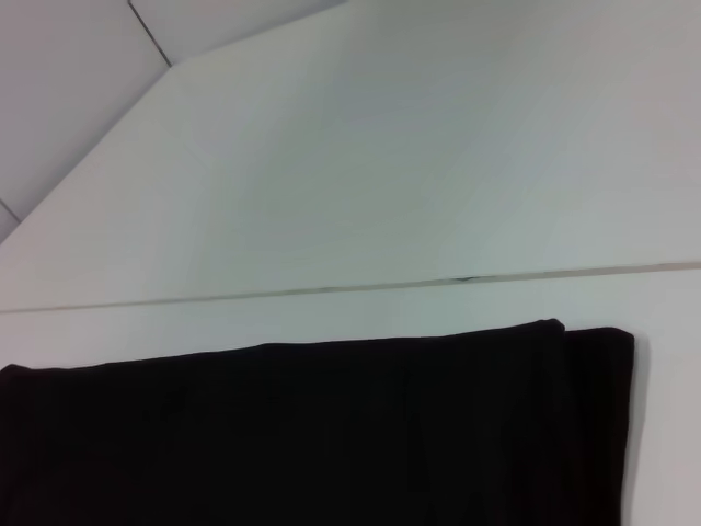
Operator: So how much further back is point (346,35) than point (388,206), then?
[1] 21.7 centimeters
[2] 35.0 centimeters
Robot: 2
Operator: Next: point (555,178) or point (264,190), which is closer to the camera?
[1] point (264,190)
[2] point (555,178)
Robot: 2
Operator: Estimate the camera's range to point (512,87).
[1] 59.1 centimeters
[2] 508.0 centimeters
[3] 121.1 centimeters
[4] 248.1 centimeters
Robot: 1
Operator: Work out how far point (267,92) is from point (388,206).
[1] 72.2 centimeters
[2] 39.8 centimeters
Robot: 2
